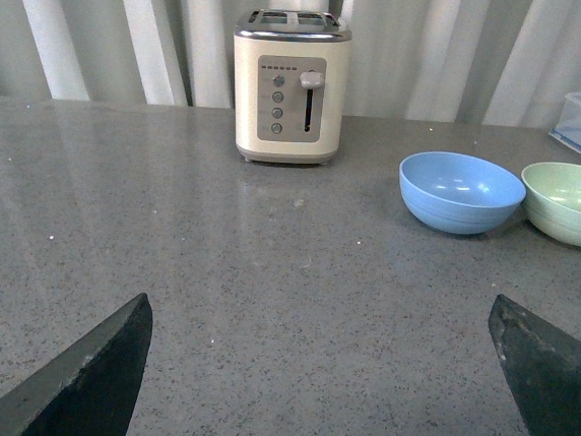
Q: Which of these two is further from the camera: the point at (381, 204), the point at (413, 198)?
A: The point at (381, 204).
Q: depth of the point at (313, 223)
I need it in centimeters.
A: Around 46 centimeters.
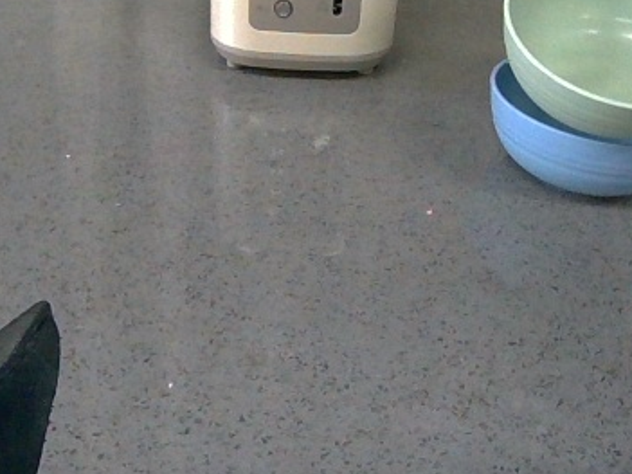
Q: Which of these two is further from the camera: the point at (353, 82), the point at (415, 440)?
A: The point at (353, 82).
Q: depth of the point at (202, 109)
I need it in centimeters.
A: Around 53 centimeters.
